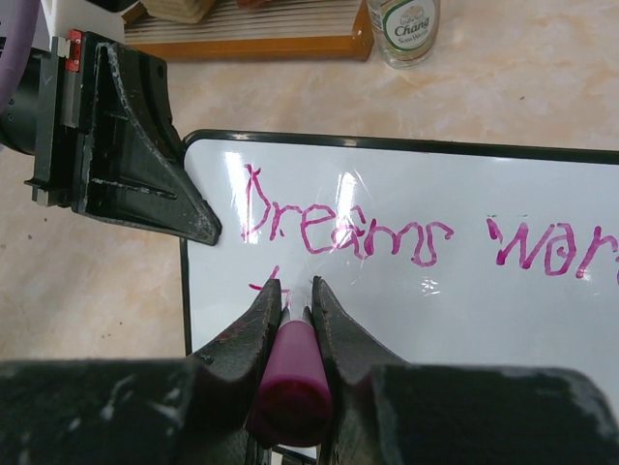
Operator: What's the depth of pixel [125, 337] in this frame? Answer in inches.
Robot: 14.6 in
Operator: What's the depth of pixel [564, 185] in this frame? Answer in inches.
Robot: 6.4 in
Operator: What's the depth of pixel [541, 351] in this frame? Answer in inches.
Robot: 7.1 in
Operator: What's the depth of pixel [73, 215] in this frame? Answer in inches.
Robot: 18.3 in
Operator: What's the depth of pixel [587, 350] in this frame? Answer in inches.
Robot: 6.9 in
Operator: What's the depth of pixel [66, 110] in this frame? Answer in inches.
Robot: 7.9 in
